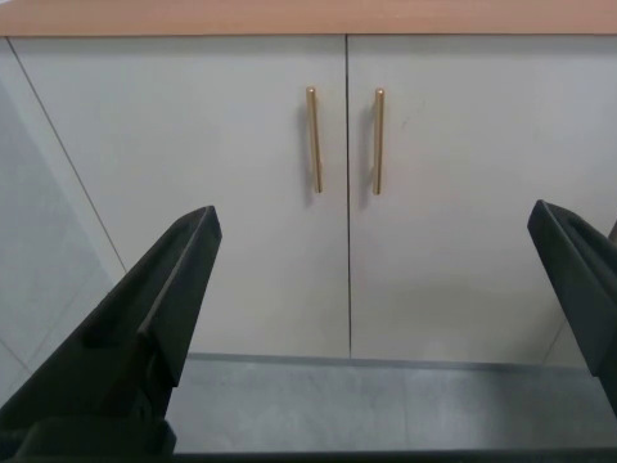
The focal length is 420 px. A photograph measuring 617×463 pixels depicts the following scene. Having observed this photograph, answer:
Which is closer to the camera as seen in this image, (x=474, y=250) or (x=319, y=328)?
(x=474, y=250)

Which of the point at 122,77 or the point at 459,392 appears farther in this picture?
the point at 459,392

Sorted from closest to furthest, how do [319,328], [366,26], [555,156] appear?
[366,26] → [555,156] → [319,328]

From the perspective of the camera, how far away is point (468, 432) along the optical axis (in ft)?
2.741

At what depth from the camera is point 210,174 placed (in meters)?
0.617

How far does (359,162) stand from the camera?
57.4 cm

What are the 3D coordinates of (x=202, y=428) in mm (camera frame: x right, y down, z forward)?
(-227, 427, 909)

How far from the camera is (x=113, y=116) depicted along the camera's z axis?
0.577m

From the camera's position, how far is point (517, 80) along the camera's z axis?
1.557 ft

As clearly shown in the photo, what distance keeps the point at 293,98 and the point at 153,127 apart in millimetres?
198

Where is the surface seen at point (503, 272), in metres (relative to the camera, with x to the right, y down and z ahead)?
(0.328, 0.069, 0.672)

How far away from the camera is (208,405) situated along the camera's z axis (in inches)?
37.27

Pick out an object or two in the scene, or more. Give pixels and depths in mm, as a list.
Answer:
- cabinet doors [347,192]: 609 mm

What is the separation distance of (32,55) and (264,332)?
57.9 cm

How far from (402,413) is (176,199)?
64.6cm

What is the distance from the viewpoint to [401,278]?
709 millimetres

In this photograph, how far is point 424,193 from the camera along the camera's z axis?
23.31 inches

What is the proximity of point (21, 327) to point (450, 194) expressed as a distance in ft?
2.074
